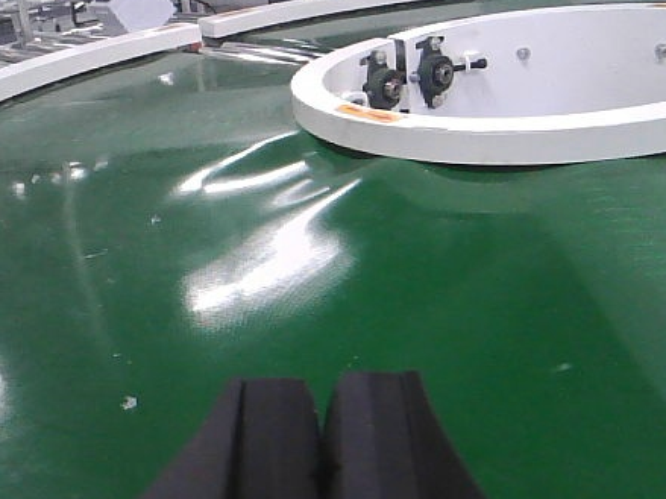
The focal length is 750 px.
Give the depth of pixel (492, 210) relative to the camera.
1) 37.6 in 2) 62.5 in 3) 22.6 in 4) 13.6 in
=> 3)
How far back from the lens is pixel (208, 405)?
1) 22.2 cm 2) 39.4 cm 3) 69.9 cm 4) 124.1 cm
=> 2)
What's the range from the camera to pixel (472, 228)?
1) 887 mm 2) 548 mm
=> 2)
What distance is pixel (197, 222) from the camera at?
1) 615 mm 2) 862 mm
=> 1)
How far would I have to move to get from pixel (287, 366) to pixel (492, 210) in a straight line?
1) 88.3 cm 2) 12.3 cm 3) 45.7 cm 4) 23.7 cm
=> 4)
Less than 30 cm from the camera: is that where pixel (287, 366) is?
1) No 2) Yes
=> 1)
